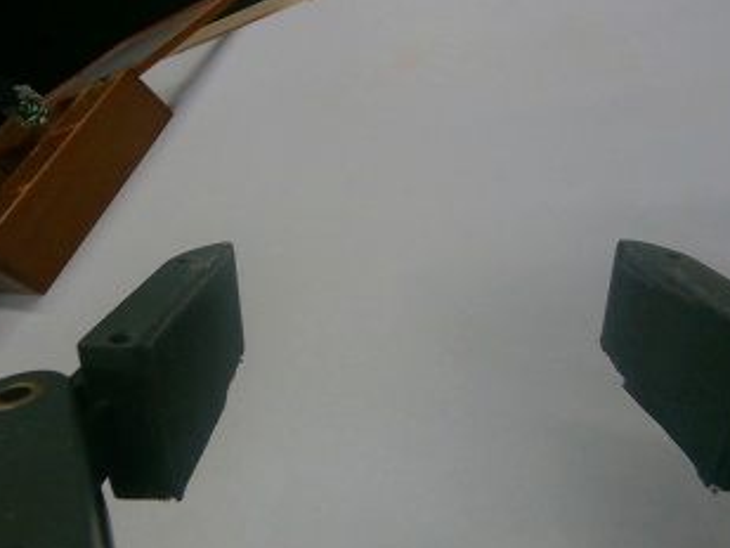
Which object lies further away from the lens, the box @ column 53, row 194 or the bare white board @ column 454, row 171? Use a full sentence.
From the camera's viewpoint, the farther of the box @ column 53, row 194 and the bare white board @ column 454, row 171 is the box.
Which one's further back, point column 185, row 216 or point column 284, row 464? Use a full sentence.
Of point column 185, row 216 and point column 284, row 464, the more remote from the camera is point column 185, row 216.
Guess how far point column 135, row 62 is from the lens. I need it in metres. Use a full sentence.
The distance between the lens and point column 135, row 62 is 0.457 metres.
Of point column 419, row 348 and point column 239, row 244, which one is farther from the camera? Use a full sentence.
Given point column 239, row 244 and point column 419, row 348, the farther one from the lens is point column 239, row 244.
